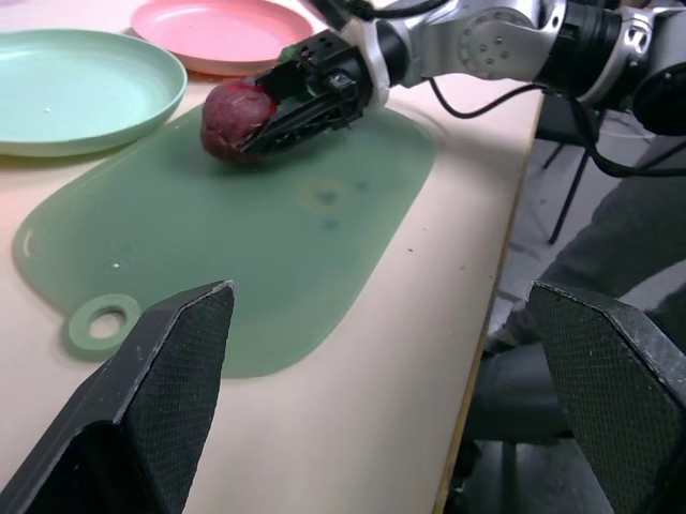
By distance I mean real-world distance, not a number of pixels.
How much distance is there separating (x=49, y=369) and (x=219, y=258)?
9.9 cm

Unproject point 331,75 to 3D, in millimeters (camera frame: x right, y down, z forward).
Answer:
(-7, -127, 289)

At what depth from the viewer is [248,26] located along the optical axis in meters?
0.501

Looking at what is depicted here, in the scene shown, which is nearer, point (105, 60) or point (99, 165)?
point (99, 165)

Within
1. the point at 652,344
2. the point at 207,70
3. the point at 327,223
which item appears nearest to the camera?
the point at 652,344

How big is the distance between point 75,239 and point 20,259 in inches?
1.13

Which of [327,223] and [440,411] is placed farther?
[327,223]

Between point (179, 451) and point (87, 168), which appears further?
point (87, 168)

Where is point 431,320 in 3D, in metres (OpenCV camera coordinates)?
(0.051, 0.035, 0.243)

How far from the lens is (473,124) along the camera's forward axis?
16.23 inches

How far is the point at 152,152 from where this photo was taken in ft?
1.027

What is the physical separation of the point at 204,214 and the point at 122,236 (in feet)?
0.163

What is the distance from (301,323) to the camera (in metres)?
0.228

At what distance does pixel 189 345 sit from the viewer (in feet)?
0.247

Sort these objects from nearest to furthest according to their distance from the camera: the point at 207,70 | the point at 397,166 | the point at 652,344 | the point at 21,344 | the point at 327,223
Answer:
the point at 652,344 < the point at 21,344 < the point at 327,223 < the point at 397,166 < the point at 207,70

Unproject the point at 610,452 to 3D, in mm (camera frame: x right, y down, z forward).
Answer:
(47, 34, 73)

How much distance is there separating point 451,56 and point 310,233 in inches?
7.04

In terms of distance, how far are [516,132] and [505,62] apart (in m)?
0.119

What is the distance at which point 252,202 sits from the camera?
0.287 metres

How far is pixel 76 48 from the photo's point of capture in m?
0.385

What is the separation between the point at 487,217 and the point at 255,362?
0.661 feet

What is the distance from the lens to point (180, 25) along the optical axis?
18.55 inches

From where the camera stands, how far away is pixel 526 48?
297 millimetres
